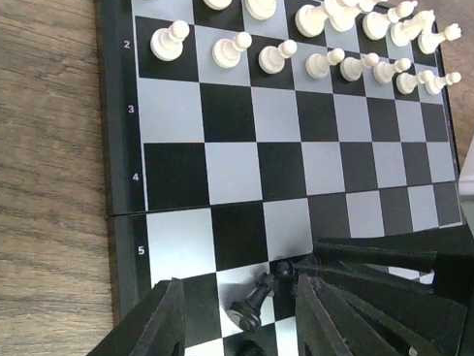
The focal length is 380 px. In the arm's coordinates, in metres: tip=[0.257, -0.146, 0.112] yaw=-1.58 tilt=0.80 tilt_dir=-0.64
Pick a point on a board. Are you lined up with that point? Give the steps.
Board: pixel (240, 164)
Spot straight below the gripper: (140, 272)
Gap right in the picture ≈ 0.052 m
Gap up in the picture ≈ 0.053 m
Picture right, in the arm's axes = (cos(yaw), sin(yaw)) = (cos(-1.58), sin(-1.58)) = (-0.009, -1.000)
Picture up, in the arm's axes = (-sin(yaw), cos(yaw)) = (1.000, -0.009)
Move = gap right × picture right + gap up × picture up = 0.052 × (-0.009, -1.000) + 0.053 × (1.000, -0.009) = (0.053, -0.052) m
Goal = tip + move = (0.257, -0.146) + (0.053, -0.052) = (0.310, -0.198) m
Distance to move = √(0.053² + (-0.052)²) = 0.074 m
Lined up (within 0.02 m)? 0.074 ≥ 0.02, so no
